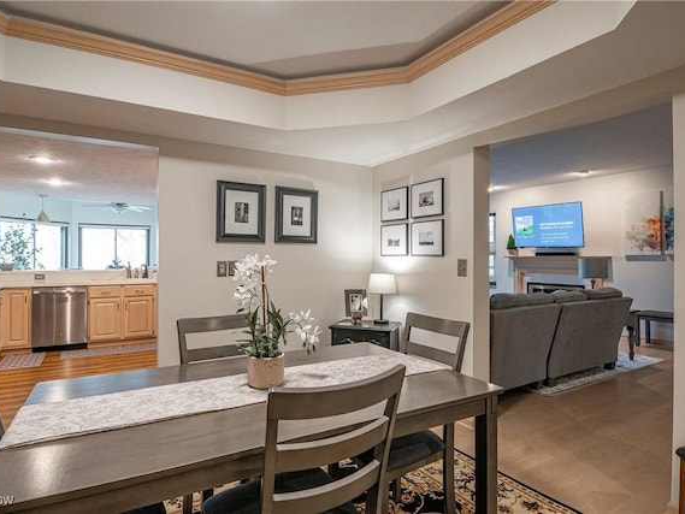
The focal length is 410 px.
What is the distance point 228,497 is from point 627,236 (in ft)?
21.1

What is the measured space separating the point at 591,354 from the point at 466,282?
206 centimetres

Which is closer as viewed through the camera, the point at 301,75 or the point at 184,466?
the point at 184,466

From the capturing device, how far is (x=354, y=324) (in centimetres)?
350

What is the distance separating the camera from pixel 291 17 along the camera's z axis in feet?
6.51

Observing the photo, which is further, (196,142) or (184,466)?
(196,142)

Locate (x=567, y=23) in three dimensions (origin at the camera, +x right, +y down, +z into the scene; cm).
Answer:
(95, -99, 176)

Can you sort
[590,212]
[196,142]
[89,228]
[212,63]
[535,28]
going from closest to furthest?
[535,28], [212,63], [196,142], [590,212], [89,228]

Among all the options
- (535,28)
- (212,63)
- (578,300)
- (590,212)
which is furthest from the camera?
(590,212)

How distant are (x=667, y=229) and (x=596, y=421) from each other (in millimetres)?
3721

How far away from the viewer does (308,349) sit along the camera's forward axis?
175 cm

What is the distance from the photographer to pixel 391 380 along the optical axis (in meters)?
1.16

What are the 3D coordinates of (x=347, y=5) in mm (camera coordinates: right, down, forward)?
(21, -1165, 1900)

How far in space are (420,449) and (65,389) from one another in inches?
57.1

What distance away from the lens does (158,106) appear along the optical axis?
2.36 meters

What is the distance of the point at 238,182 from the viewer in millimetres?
3286

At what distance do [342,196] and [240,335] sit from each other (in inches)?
63.5

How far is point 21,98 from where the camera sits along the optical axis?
222cm

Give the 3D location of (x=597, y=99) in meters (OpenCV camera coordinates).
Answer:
(1.40, -0.86, 2.29)

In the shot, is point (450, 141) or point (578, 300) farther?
point (578, 300)

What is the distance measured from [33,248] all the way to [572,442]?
369 inches

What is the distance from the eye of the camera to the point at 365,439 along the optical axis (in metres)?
1.17

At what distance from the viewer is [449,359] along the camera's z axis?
2.10 metres
